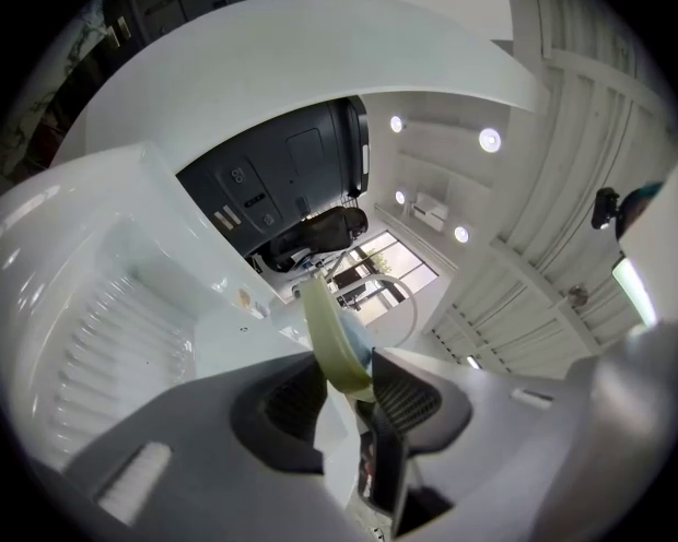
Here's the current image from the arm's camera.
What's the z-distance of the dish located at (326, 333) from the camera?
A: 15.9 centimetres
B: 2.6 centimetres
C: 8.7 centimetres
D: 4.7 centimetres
C: 8.7 centimetres
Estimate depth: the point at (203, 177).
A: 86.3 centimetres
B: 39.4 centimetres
B: 39.4 centimetres
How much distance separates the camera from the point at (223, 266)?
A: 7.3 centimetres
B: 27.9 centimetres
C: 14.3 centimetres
B: 27.9 centimetres
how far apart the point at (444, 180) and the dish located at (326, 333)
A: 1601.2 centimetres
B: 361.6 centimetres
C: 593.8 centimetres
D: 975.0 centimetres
C: 593.8 centimetres
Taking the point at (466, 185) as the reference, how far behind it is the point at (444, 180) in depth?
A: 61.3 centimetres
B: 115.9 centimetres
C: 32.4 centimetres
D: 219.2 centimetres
A: 61.3 centimetres
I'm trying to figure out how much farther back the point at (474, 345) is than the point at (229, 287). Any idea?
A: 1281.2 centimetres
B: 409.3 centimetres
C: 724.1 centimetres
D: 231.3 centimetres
D: 231.3 centimetres
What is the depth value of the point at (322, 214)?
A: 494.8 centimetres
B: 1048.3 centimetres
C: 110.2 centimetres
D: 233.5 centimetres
C: 110.2 centimetres
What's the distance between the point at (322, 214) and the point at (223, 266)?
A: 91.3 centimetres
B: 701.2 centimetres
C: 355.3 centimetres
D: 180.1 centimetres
A: 91.3 centimetres
